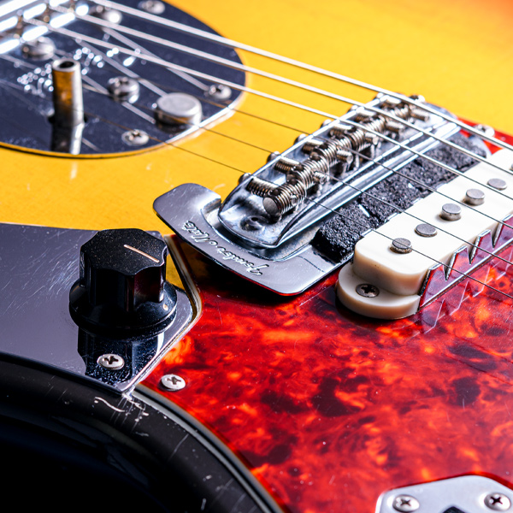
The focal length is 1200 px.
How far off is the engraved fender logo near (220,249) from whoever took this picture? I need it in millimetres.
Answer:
287 millimetres
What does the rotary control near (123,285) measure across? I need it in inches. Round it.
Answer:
1 inch
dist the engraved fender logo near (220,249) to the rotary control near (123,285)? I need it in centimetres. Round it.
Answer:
3 centimetres
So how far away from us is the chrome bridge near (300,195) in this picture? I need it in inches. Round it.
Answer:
12 inches
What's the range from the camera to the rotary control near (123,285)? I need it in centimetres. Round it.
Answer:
26 centimetres
